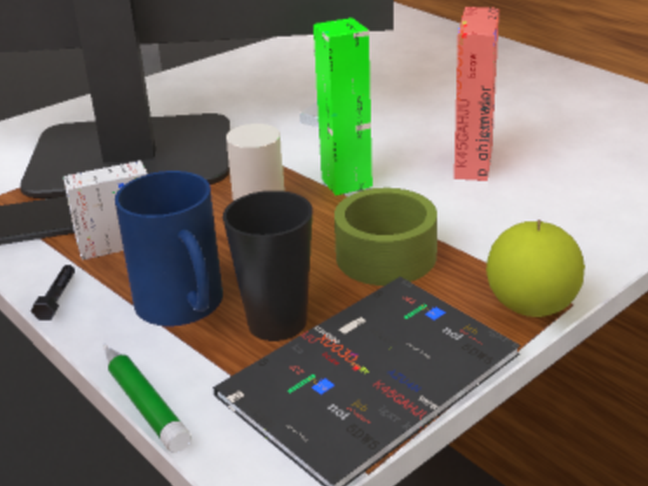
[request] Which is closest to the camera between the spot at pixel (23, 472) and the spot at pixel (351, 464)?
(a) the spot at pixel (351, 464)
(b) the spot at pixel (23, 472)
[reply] a
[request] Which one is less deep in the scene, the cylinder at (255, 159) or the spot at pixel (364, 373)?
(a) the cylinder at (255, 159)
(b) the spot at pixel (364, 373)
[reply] b
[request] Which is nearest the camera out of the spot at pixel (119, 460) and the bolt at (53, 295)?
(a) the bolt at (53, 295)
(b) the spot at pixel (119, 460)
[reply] a
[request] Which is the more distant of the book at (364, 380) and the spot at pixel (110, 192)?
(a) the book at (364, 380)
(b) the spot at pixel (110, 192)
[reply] b
